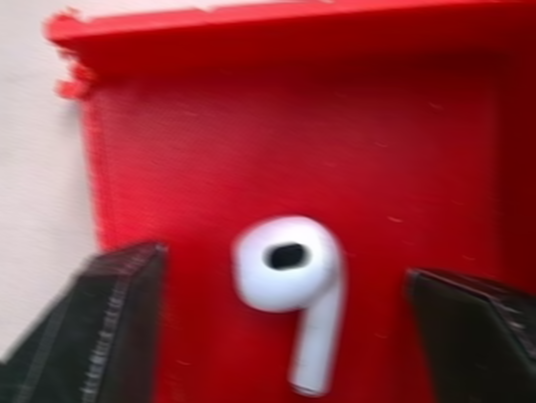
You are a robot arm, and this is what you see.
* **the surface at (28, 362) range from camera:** 0.065 meters
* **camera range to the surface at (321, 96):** 0.108 meters
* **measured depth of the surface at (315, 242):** 0.100 meters
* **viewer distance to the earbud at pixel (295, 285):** 0.099 meters
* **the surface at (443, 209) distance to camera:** 0.109 meters
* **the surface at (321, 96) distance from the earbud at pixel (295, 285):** 0.033 meters
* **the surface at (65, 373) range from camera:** 0.063 meters
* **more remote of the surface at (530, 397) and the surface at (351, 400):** the surface at (351, 400)
